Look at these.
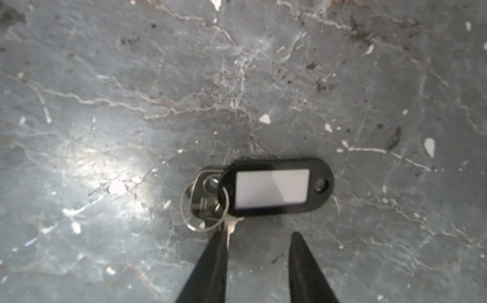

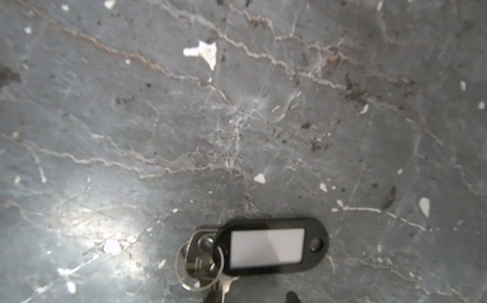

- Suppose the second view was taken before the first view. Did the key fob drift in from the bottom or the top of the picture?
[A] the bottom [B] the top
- A
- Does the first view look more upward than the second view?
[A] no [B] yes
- A
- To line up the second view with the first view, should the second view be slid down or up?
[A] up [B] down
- A
